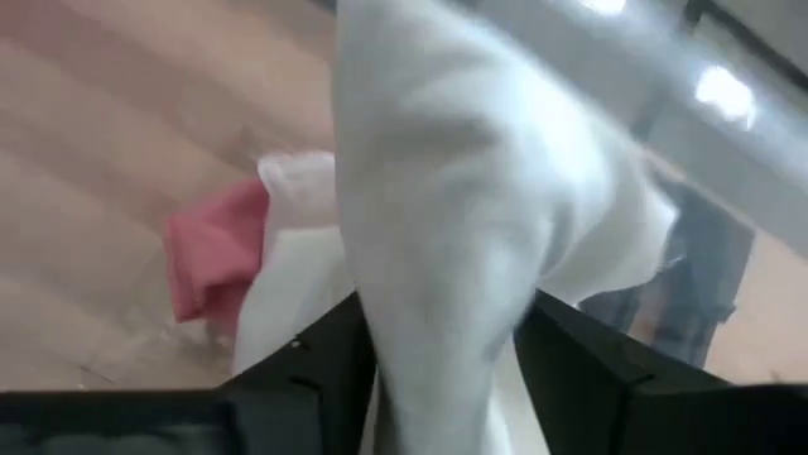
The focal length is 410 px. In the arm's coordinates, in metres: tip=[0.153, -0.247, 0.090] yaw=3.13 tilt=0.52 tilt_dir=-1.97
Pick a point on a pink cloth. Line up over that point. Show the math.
Pink cloth: at (207, 259)
Where the gripper would land: (451, 298)
Gap right in the image ≈ -0.078 m
Gap up in the image ≈ 0.012 m
Image right, in the arm's axes = (cos(yaw), sin(yaw)) = (cos(3.13), sin(3.13)) = (-1.000, 0.012)
Image up, in the arm's axes = (-sin(yaw), cos(yaw)) = (-0.012, -1.000)
Move = gap right × image right + gap up × image up = -0.078 × (-1.000, 0.012) + 0.012 × (-0.012, -1.000) = (0.078, -0.013) m
Goal = tip + move = (0.153, -0.247) + (0.078, -0.013) = (0.231, -0.260) m
Length of the move = √(0.078² + (-0.013)²) = 0.079 m
Lined up already (within 0.02 m)? 0.079 ≥ 0.02, so no
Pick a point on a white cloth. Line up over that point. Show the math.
White cloth: at (480, 252)
Where the gripper would land: (451, 298)
Gap right in the image ≈ -0.004 m
Gap up in the image ≈ 0.010 m
Image right, in the arm's axes = (cos(yaw), sin(yaw)) = (cos(3.13), sin(3.13)) = (-1.000, 0.012)
Image up, in the arm's axes = (-sin(yaw), cos(yaw)) = (-0.012, -1.000)
Move = gap right × image right + gap up × image up = -0.004 × (-1.000, 0.012) + 0.010 × (-0.012, -1.000) = (0.004, -0.010) m
Goal = tip + move = (0.153, -0.247) + (0.004, -0.010) = (0.157, -0.257) m
Length of the move = √(0.004² + (-0.010)²) = 0.011 m
Lined up already (within 0.02 m)? 0.011 < 0.02, so yes
